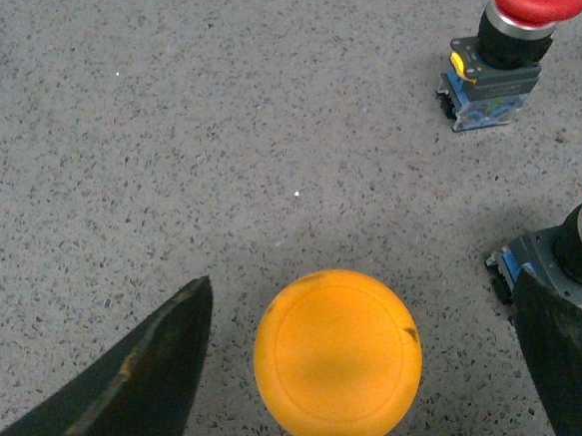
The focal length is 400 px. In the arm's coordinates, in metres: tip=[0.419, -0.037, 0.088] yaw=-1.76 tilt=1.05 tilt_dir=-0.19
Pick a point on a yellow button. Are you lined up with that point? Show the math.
Yellow button: at (337, 355)
Where the gripper would land if lowered vertically: (359, 274)
Error right in the picture ≈ -0.006 m
Error up in the picture ≈ -0.021 m
Picture right, in the arm's axes = (cos(yaw), sin(yaw)) = (cos(-1.76), sin(-1.76)) = (-0.188, -0.982)
Picture up, in the arm's axes = (-sin(yaw), cos(yaw)) = (0.982, -0.188)
Move = error right · picture right + error up · picture up = -0.006 · (-0.188, -0.982) + (-0.021) · (0.982, -0.188) = (-0.019, 0.010) m
New position = tip + move = (0.419, -0.037) + (-0.019, 0.010) = (0.400, -0.027) m
Distance to move = √((-0.019)² + 0.010²) = 0.021 m
Lined up (within 0.02 m)? 0.021 ≥ 0.02, so no
